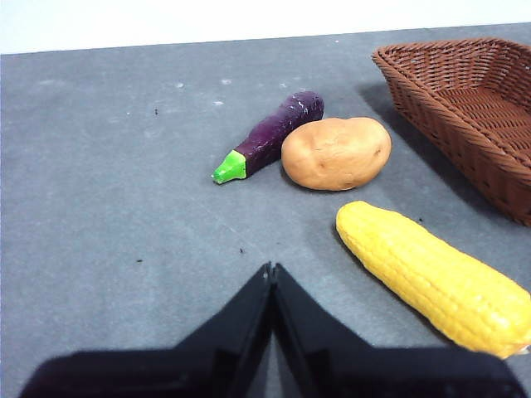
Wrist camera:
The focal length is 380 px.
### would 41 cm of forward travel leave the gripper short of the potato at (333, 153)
no

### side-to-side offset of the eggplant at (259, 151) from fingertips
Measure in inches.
0.5 to the left

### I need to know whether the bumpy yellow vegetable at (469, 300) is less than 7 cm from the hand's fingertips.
no

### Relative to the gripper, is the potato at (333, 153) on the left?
no

